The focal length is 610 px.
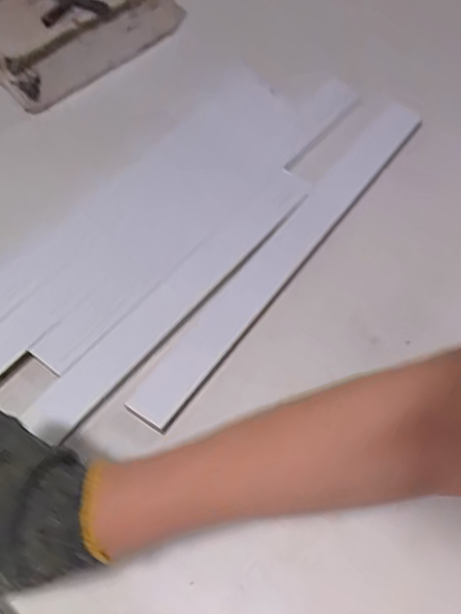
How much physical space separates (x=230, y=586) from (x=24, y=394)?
24.3cm

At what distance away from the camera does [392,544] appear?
0.43 metres

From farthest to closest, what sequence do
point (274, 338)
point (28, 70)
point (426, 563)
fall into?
point (28, 70) → point (274, 338) → point (426, 563)

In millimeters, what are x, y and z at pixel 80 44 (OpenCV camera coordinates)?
(-156, -274, 710)

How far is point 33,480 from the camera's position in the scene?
1.187 ft

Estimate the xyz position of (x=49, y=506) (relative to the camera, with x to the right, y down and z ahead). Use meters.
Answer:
(-0.104, 0.115, 0.349)

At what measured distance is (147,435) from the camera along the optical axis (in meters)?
0.50

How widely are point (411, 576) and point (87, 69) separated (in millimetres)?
616

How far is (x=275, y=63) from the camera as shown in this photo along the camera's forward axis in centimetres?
105.2

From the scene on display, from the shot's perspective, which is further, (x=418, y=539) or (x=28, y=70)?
(x=28, y=70)

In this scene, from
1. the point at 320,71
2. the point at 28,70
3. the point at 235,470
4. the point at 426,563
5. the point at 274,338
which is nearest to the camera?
the point at 235,470

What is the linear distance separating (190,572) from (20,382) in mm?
221

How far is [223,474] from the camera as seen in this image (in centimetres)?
32.6

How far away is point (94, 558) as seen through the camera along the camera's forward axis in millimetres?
347

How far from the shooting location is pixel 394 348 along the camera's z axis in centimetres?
52.7

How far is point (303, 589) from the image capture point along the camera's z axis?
1.394ft

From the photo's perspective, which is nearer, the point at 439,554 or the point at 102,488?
the point at 102,488

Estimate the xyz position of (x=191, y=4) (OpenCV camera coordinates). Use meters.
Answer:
(-0.057, -0.468, 1.041)

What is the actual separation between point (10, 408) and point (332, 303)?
0.944 ft

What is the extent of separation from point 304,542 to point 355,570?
1.68 inches

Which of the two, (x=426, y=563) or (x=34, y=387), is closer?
(x=426, y=563)

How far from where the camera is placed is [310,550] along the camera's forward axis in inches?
17.12

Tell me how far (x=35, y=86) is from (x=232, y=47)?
463 millimetres
